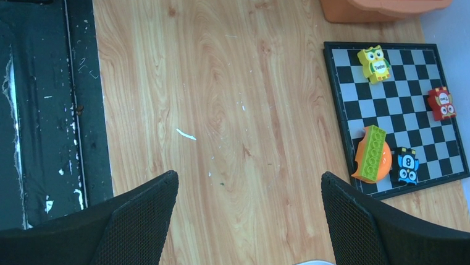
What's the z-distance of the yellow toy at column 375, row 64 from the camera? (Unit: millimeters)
523
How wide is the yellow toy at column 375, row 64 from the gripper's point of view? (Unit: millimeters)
51
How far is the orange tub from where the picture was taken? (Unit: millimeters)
488
